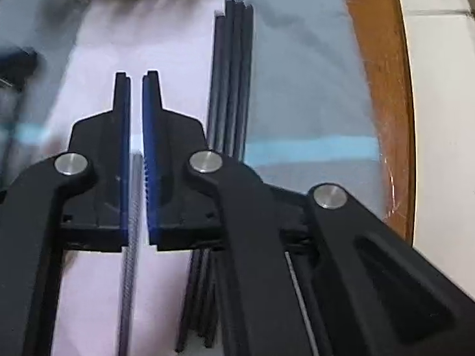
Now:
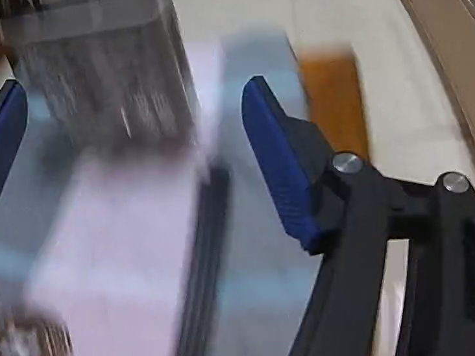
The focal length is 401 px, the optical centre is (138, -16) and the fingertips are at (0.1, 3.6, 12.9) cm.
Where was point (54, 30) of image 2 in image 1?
out of view
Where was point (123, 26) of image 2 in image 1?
out of view
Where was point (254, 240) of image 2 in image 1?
[282, 82]
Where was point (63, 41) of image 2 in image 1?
out of view
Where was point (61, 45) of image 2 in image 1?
out of view
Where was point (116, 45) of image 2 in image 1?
out of view
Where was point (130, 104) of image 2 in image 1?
out of view
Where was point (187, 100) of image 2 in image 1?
out of view
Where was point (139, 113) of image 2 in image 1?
out of view
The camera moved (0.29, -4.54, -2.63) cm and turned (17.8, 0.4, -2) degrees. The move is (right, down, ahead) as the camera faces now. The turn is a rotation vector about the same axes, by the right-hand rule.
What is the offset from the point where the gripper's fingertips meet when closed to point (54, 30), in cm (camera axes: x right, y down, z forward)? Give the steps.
Match in image 1: out of view, so can't triangulate
Depth ≈ 30.4 cm
Right of the camera ≈ -6.6 cm
Down from the camera ≈ 3.6 cm
Offset = (right, down, depth) − fingertips = (-6.6, 3.6, 30.4) − (0.1, 3.6, 12.9) = (-6.7, 0.0, 17.5) cm
If I closed now, would that point be between the fingertips? no
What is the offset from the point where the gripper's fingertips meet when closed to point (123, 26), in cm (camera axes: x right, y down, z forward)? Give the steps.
Match in image 1: out of view, so can't triangulate
Depth ≈ 29.2 cm
Right of the camera = (x − centre x) × depth / focal length = (123 − 138) × 29.2 / 401 = -1.1 cm
Down from the camera = (y − centre y) × depth / focal length = (26 − (-16)) × 29.2 / 401 = 3.1 cm
Offset = (right, down, depth) − fingertips = (-1.1, 3.1, 29.2) − (0.1, 3.6, 12.9) = (-1.2, -0.5, 16.3) cm
If I closed now, would that point be between the fingertips? no
